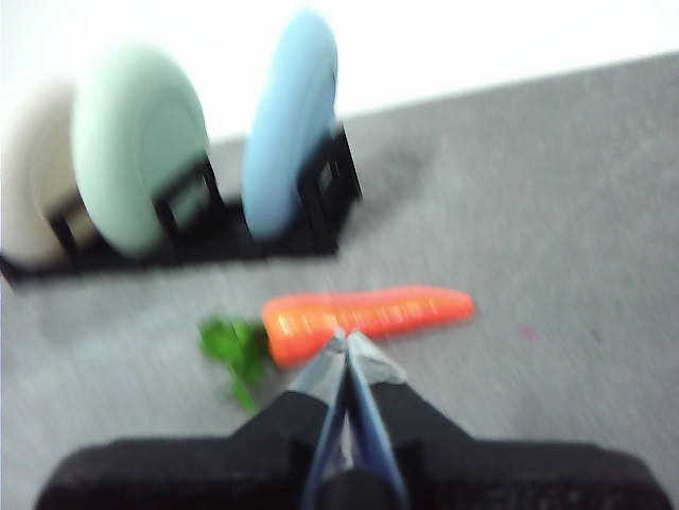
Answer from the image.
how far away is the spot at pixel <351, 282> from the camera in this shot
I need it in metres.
around 0.388 metres
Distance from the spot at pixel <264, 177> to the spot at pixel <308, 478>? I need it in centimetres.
around 31.4 centimetres
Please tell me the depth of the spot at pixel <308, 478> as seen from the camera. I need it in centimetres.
around 7.3 centimetres
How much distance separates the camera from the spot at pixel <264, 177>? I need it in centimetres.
around 36.8 centimetres
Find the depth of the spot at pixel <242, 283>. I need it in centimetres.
around 43.0 centimetres
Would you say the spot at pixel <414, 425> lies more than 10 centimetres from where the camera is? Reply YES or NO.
NO
